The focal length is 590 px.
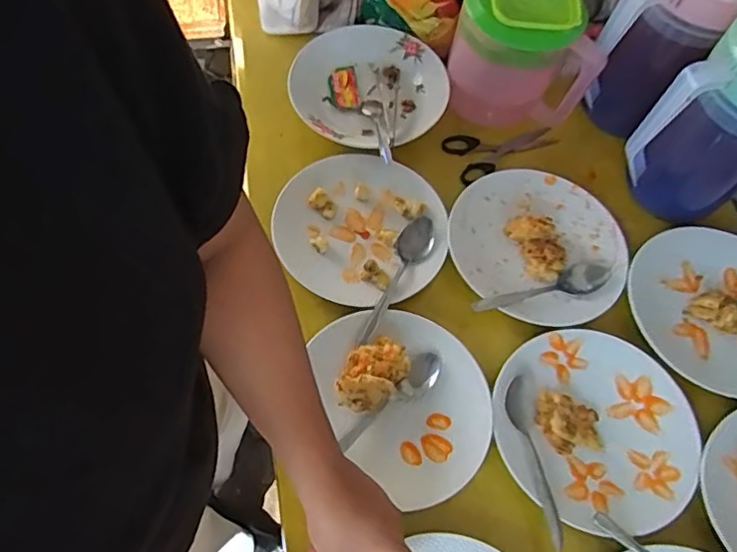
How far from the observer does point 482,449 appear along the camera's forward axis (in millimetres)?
604

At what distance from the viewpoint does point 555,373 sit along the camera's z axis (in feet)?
2.149

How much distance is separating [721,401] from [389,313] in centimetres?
35.6

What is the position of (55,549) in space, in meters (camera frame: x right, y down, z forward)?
(-0.154, 0.135, 0.266)

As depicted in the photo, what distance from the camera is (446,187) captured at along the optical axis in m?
0.762

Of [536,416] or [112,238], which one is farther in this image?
[536,416]

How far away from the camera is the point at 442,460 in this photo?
59.6 cm

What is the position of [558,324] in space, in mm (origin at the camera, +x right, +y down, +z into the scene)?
(203, 54, 673)

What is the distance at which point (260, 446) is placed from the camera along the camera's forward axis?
1388 mm

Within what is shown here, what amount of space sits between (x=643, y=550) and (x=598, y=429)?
0.380 ft

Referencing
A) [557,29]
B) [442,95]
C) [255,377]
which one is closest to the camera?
[255,377]

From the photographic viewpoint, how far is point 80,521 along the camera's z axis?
277 millimetres

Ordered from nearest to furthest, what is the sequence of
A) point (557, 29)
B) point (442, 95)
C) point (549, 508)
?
1. point (549, 508)
2. point (557, 29)
3. point (442, 95)

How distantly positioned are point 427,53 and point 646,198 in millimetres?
334

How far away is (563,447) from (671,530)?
118 millimetres

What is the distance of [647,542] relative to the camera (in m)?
0.586

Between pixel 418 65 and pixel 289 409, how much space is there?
54.3cm

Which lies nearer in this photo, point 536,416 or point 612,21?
point 536,416

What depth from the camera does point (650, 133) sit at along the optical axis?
2.252 feet

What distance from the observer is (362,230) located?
705 mm

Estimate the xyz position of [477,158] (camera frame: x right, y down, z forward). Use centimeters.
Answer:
(13.5, -14.9, 78.3)

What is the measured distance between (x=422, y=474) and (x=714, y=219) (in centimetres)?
50.7

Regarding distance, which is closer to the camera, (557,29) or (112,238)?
(112,238)
